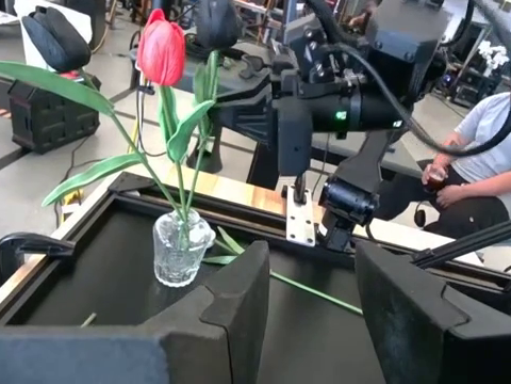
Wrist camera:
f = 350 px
1. After a 180-degree roll of the camera about its lens axis, is the red tulip seen at x=163, y=41 pictured to the right or left of the dark tulip seen at x=63, y=48? Return JSON.
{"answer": "left"}
2. The dark tulip seen at x=63, y=48 would fall on which page of a book spread, right or left, if the image is printed mirrored? Return JSON.
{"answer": "right"}
3. Turning the photo upside down by flipping it top to bottom, on which side would the red tulip seen at x=163, y=41 appear, left or right? Return JSON.
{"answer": "left"}
